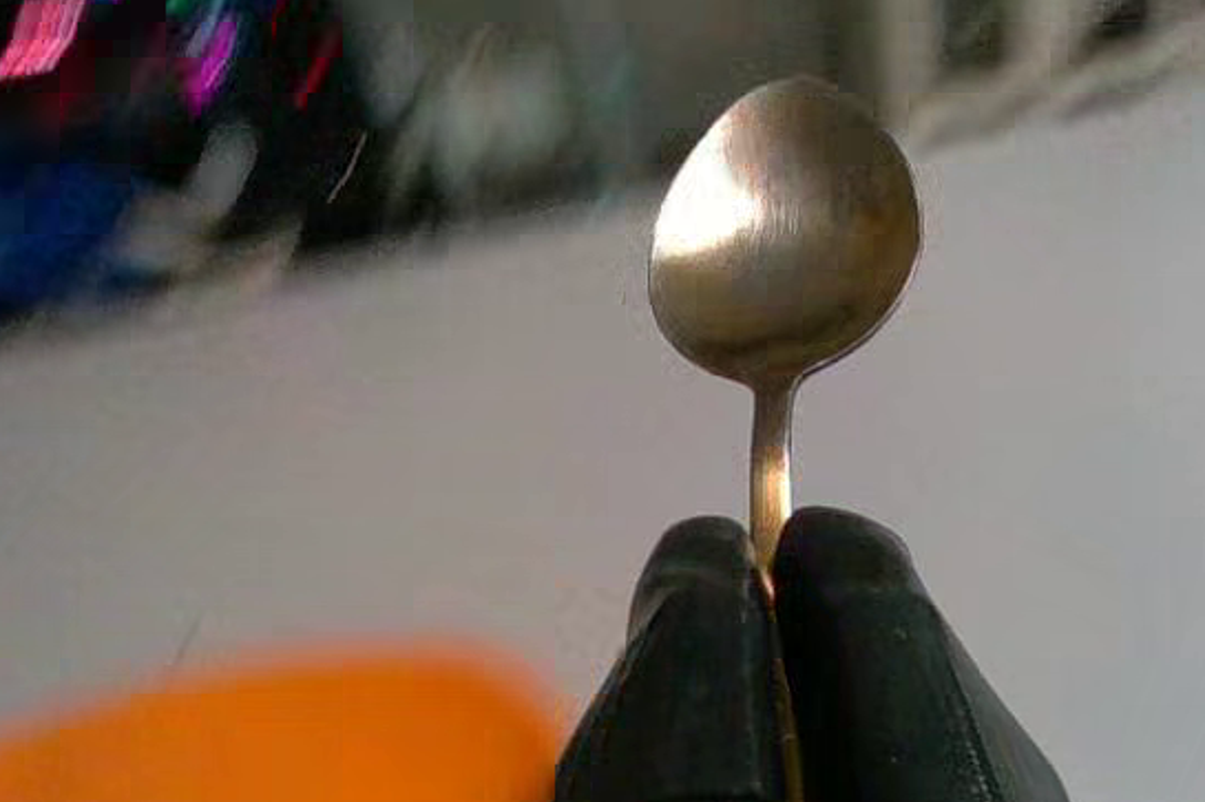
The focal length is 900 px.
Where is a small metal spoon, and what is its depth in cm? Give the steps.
Pixel: (786, 228)
Opposite edges: (651, 260), (848, 355)
Size in pixels = √((848 - 651)² + (355 - 260)²) = 219 px
Real size ≈ 3.2 cm
Depth = focal length × real size / size in pixels = 900 × 3.2 / 219 = 13.2 cm
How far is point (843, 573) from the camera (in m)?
0.079
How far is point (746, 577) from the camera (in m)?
0.081
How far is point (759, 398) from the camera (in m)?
0.127
